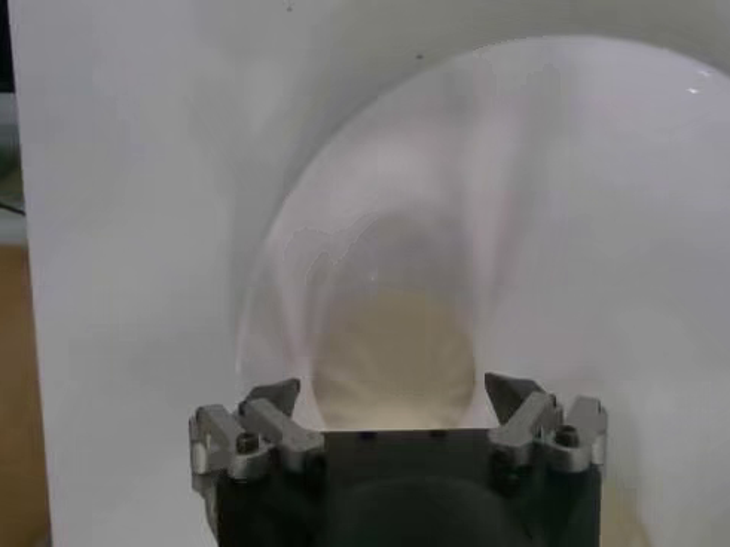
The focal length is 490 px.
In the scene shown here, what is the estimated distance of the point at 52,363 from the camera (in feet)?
0.828

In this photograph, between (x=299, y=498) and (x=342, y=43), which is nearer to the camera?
(x=299, y=498)

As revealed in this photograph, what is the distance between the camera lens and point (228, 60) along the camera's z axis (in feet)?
0.823

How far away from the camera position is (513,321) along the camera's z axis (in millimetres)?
255

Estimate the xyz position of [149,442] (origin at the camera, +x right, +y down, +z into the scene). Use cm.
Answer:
(-11.1, 8.7, 25.4)

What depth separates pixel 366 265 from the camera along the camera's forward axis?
9.75 inches

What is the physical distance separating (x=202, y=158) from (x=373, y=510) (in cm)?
19.2

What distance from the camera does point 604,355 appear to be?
0.256 metres

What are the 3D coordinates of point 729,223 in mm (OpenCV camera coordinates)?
(189, -26, 247)

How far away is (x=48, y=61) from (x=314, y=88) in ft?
0.437

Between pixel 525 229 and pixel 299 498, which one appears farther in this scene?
pixel 525 229

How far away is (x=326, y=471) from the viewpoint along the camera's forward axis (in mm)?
148

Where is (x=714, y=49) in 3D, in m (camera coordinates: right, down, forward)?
(0.186, -0.119, 0.254)

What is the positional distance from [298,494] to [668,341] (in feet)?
0.715

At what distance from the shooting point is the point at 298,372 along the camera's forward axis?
0.242 meters

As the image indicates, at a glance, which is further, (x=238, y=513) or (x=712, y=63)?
(x=712, y=63)

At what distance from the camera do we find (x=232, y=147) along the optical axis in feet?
0.827

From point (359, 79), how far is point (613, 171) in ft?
0.456

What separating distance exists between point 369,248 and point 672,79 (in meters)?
0.167

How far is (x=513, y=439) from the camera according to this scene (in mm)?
153

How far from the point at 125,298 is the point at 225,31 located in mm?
144
